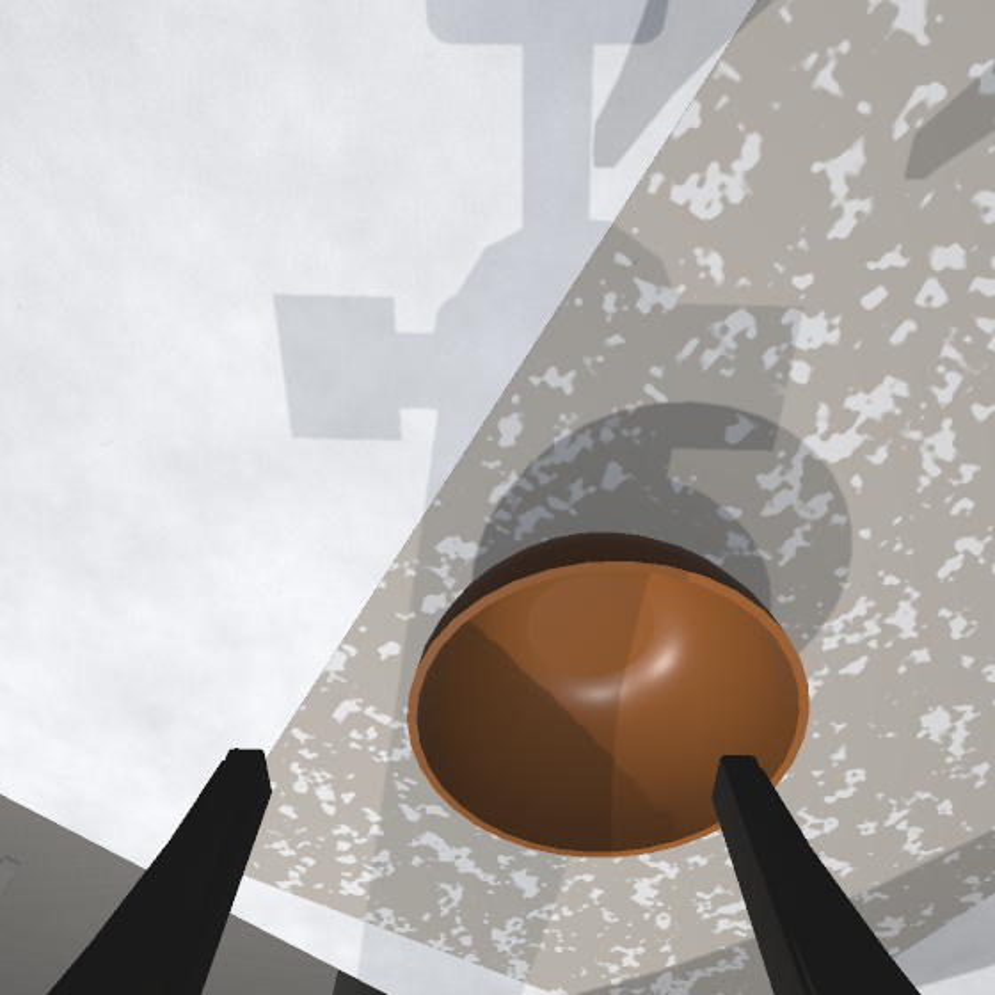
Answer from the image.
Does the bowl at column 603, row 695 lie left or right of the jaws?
Right
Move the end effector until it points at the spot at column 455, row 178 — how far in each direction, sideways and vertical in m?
Left: 0.012 meters and up: 0.074 meters
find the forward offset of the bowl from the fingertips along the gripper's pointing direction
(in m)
0.135 meters
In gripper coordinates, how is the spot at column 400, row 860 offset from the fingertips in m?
Left: 0.046 meters, down: 0.222 meters and forward: 0.143 meters
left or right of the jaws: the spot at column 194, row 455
Left
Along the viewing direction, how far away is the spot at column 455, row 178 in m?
0.196 meters
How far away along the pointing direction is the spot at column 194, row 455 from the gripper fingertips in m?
0.144 meters
